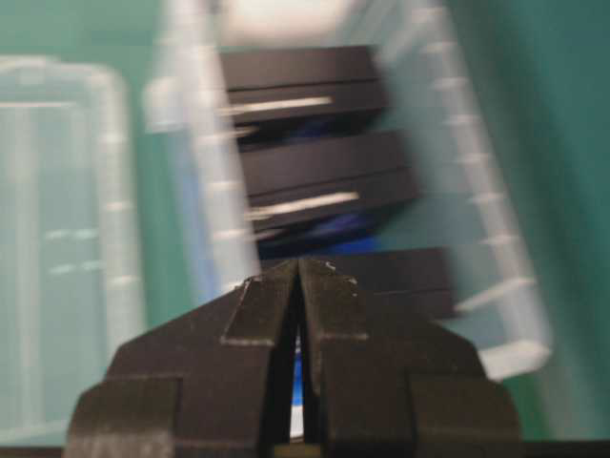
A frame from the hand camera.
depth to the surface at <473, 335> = 44.1 centimetres.
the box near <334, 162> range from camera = 43.5 centimetres.
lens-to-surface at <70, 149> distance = 50.6 centimetres.
